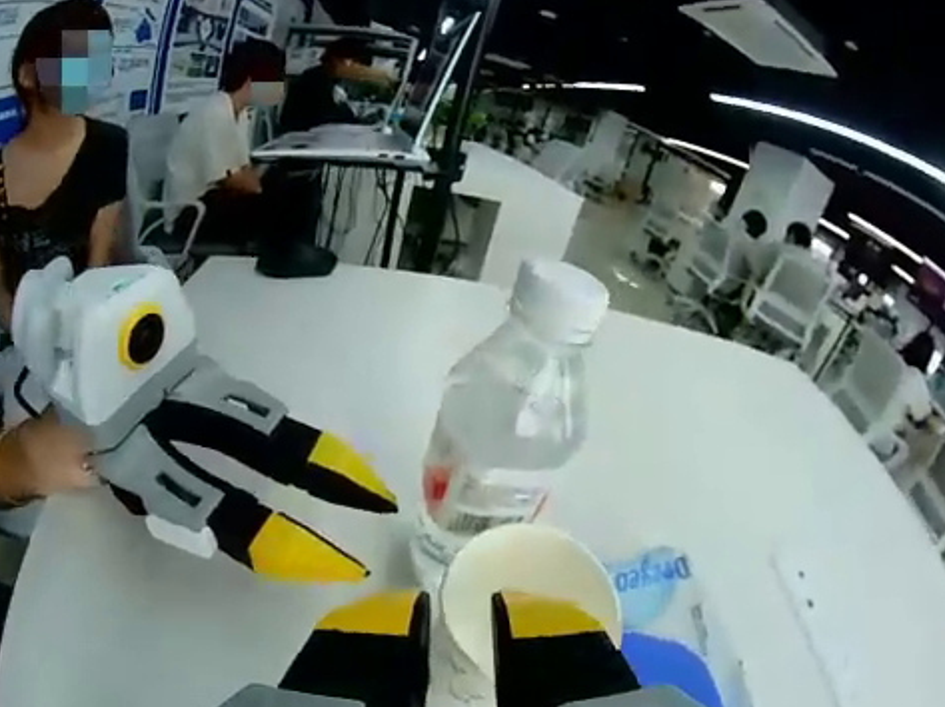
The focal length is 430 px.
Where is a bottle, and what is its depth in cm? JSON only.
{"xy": [514, 406], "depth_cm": 15.1}
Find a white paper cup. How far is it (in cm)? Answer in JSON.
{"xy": [530, 558], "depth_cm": 16.3}
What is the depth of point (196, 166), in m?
1.179
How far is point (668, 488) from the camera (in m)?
0.344
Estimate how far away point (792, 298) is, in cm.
207.0
